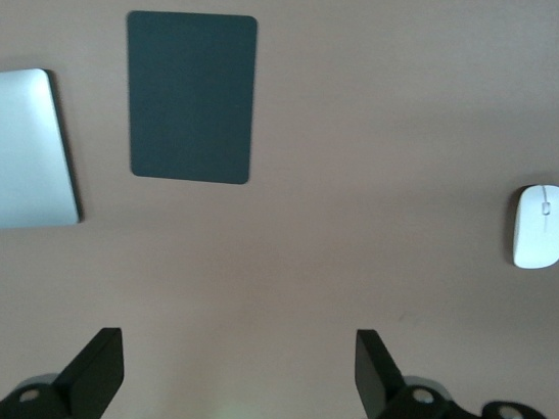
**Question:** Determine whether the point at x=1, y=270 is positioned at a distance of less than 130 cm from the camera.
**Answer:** yes

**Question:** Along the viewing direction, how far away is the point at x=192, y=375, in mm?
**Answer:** around 624 mm

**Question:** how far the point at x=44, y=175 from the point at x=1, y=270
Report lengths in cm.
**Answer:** around 18.2 cm

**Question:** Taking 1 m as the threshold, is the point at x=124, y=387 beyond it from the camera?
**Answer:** no

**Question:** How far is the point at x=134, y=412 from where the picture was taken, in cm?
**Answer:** around 65.2 cm

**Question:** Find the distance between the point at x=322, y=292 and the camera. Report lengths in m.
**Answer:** around 0.570 m

